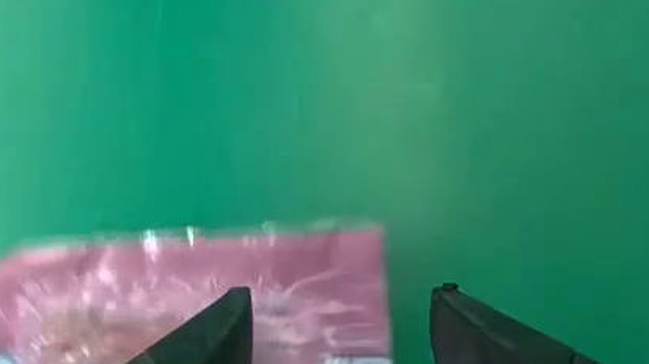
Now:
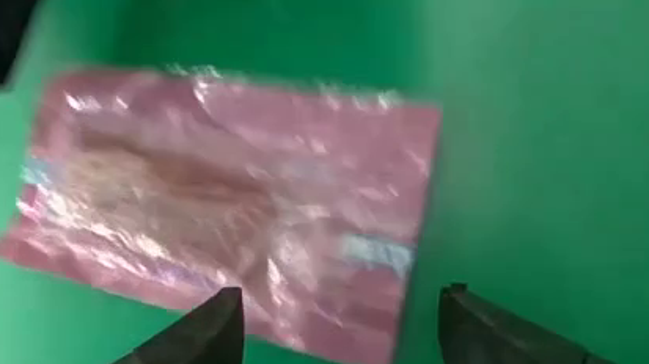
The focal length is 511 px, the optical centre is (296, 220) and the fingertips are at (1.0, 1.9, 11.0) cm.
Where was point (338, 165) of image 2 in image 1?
[303, 296]
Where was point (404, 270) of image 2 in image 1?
out of view
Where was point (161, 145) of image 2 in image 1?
[127, 313]
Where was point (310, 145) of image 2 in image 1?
[272, 282]
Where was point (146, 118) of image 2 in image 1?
[106, 288]
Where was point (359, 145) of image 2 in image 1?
[317, 273]
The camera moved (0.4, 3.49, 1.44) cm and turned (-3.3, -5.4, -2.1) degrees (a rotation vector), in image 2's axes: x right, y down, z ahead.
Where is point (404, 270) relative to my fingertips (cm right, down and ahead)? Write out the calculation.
Match in image 1: out of view, so can't triangulate
Depth ≈ 11.4 cm
Right of the camera = (x − centre x) × depth ÷ focal length = (404 − 296) × 11.4 ÷ 511 = 2.4 cm
Down from the camera = (y − centre y) × depth ÷ focal length = (270 − 220) × 11.4 ÷ 511 = 1.1 cm
From the fingertips = (right, down, depth) − fingertips = (2.4, 1.1, 11.4) − (1.0, 1.9, 11.0) = (1.4, -0.8, 0.4) cm
Would the fingertips close on that exact spot? maybe
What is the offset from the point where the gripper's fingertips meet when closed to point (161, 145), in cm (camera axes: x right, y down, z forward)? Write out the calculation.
Match in image 1: (127, 313)
Lens distortion: small
Without the rotation = (127, 313) rotated by (3.3, 5.4, 2.1) degrees = (178, 276)
Parallax in y = 276 − 145 = 131 px
Pixels from centre = 276 − 220 = 56 px
Depth = (focal length × move down − pixels from centre × move ahead) ÷ parallax = (511 × 3.49 − 56 × 1.44) ÷ 131 = (1783.39 − 80.64) ÷ 131 = 1702.75 ÷ 131 = 13.0 cm
Right of the camera = (x − centre x) × depth ÷ focal length = (161 − 296) × 13.0 ÷ 511 = -3.4 cm
Down from the camera = (y − centre y) × depth ÷ focal length = (145 − 220) × 13.0 ÷ 511 = -1.9 cm
From the fingertips = (right, down, depth) − fingertips = (-3.4, -1.9, 13.0) − (1.0, 1.9, 11.0) = (-4.4, -3.8, 2.0) cm
Would the fingertips close on that exact spot? no
